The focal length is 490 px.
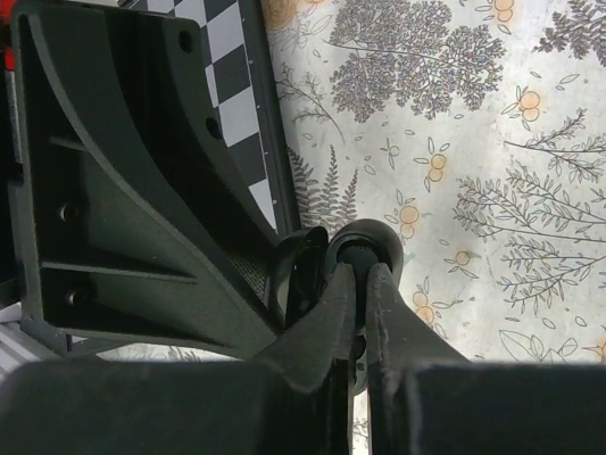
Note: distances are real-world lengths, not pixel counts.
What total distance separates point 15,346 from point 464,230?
588 millimetres

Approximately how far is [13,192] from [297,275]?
90mm

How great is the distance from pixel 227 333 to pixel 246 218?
1.58 inches

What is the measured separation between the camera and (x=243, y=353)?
16.3 cm

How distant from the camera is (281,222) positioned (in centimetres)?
33.6

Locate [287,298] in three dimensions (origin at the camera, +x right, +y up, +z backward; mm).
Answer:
(-4, -22, -155)

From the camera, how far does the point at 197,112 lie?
0.183m

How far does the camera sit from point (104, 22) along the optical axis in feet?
0.494

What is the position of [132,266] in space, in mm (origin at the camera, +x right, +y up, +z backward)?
(-53, -12, -163)

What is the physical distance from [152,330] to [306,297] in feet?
0.172

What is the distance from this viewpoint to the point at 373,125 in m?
0.315

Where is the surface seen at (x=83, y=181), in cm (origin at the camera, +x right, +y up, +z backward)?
(-6.8, 1.4, -16.2)

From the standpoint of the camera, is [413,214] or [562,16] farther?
[413,214]

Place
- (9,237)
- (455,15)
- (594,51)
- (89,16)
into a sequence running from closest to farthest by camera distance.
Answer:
(89,16) → (9,237) → (594,51) → (455,15)

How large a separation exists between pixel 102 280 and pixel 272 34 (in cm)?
26.7

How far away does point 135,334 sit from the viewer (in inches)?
6.69

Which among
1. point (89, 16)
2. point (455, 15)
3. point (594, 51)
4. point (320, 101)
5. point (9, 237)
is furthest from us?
point (320, 101)

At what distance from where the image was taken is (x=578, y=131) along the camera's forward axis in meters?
0.234

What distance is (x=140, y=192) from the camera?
149 millimetres

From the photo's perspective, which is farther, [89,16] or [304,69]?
[304,69]

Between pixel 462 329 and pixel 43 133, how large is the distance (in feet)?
0.723

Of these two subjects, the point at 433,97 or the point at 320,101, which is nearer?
the point at 433,97

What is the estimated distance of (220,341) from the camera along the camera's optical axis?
16.4 cm
